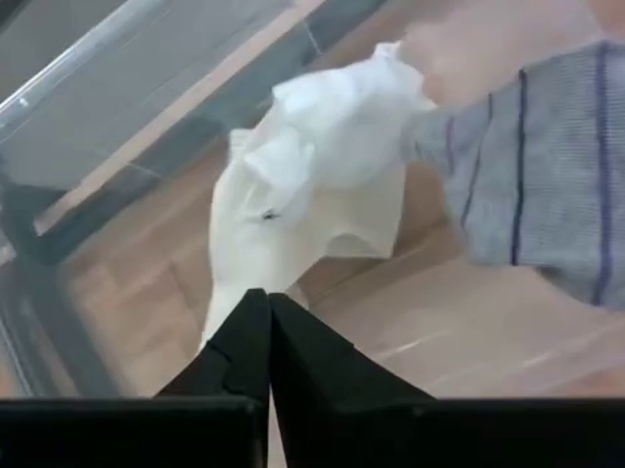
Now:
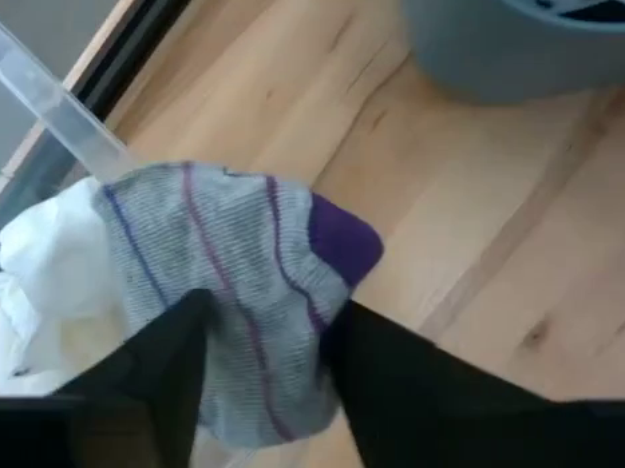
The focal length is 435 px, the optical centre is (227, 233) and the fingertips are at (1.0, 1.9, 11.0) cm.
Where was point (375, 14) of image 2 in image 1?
out of view
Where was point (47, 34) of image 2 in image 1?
out of view
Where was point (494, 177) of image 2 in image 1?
out of view
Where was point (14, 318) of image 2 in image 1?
[261, 169]
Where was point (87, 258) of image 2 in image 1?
[382, 127]
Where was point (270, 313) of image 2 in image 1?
out of view
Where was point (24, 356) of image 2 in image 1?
[285, 201]
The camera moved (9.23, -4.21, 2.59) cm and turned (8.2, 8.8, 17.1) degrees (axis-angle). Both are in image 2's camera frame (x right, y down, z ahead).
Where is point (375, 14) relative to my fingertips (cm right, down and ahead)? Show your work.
In image 1: out of view, so can't triangulate
Depth ≈ 25.0 cm
Right of the camera ≈ 8.6 cm
Down from the camera ≈ -12.8 cm
From the fingertips = (right, down, depth) − fingertips = (8.6, -12.8, 25.0) − (1.0, 1.9, 11.0) = (7.6, -14.7, 14.0) cm
Would the fingertips close on that exact spot? no
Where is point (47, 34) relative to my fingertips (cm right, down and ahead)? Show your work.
In image 1: out of view, so can't triangulate
Depth ≈ 27.4 cm
Right of the camera ≈ -11.4 cm
Down from the camera ≈ -12.7 cm
From the fingertips = (right, down, depth) − fingertips = (-11.4, -12.7, 27.4) − (1.0, 1.9, 11.0) = (-12.4, -14.6, 16.4) cm
Would the fingertips close on that exact spot? no
